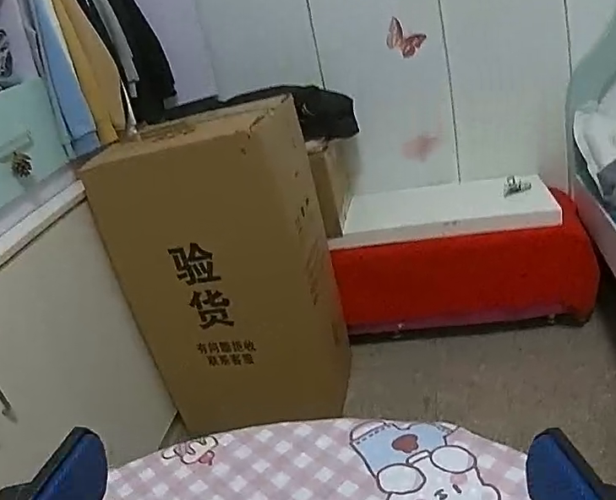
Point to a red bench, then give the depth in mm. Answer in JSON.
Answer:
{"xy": [460, 269], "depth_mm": 1416}

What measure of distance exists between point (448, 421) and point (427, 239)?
50.1 centimetres

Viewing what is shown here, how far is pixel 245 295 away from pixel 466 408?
66.0cm

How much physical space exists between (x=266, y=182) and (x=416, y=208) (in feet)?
2.207

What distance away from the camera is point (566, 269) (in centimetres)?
136.0

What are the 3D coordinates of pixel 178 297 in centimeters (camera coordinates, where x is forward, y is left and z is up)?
(118.8, 30.1, -10.9)

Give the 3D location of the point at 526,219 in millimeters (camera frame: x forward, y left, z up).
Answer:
(1366, -607, 92)

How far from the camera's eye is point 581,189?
4.720 feet

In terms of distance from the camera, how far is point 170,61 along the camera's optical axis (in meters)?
1.549

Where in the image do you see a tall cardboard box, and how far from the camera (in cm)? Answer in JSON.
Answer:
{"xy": [224, 260], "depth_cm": 112.0}

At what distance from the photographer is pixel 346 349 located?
1.506 metres

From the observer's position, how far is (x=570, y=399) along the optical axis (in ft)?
4.020

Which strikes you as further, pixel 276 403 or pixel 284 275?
pixel 276 403

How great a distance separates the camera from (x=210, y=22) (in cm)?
156.2

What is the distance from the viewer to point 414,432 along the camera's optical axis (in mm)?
379

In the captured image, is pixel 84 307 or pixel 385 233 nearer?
pixel 84 307

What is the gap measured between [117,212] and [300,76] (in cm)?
79.2

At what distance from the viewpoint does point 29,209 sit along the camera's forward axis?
108.0cm

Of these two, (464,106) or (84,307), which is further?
(464,106)
